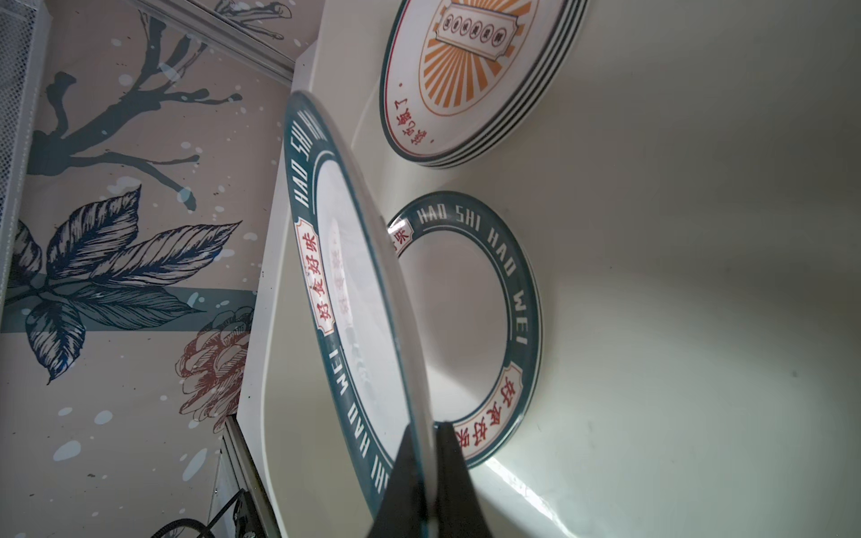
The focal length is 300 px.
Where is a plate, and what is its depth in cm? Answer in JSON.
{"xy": [464, 264], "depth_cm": 21.8}
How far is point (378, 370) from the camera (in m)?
0.163
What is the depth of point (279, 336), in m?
0.266
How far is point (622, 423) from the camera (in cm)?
14.5
